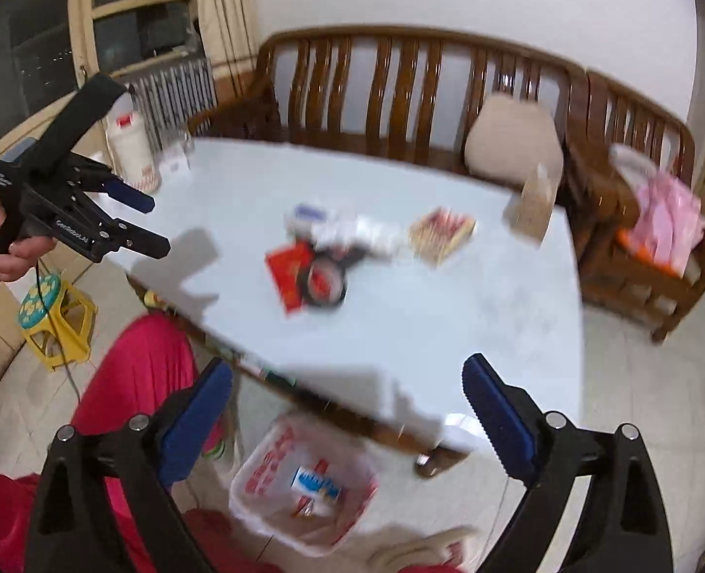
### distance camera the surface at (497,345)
In camera coordinates, the surface at (497,345) has a depth of 28.9 cm.

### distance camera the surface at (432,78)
In camera coordinates, the surface at (432,78) has a depth of 107.8 cm.

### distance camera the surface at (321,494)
In camera coordinates, the surface at (321,494) has a depth of 55.7 cm.

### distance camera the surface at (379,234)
In camera coordinates, the surface at (379,234) has a depth of 35.3 cm.

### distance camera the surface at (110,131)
In camera coordinates, the surface at (110,131) has a depth of 39.4 cm.

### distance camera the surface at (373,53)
In camera coordinates, the surface at (373,53) has a depth of 113.6 cm.

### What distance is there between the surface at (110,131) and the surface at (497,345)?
A straight line from the surface at (110,131) to the surface at (497,345) would be 74.4 cm long.

